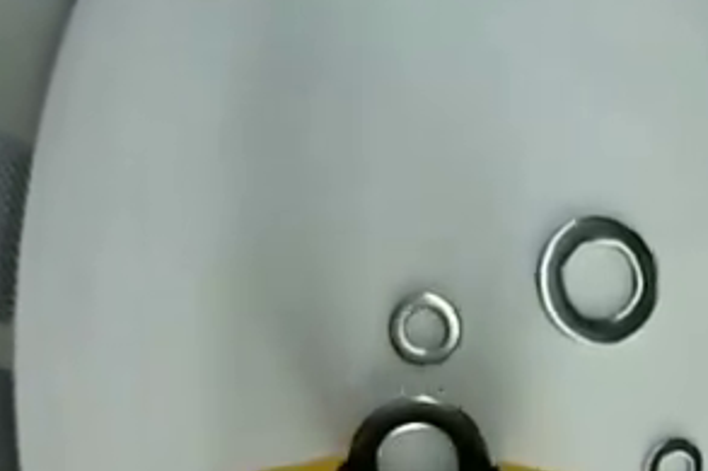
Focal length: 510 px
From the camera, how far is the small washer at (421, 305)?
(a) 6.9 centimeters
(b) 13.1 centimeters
(b)
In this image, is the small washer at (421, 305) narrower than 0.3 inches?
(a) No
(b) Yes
(a)
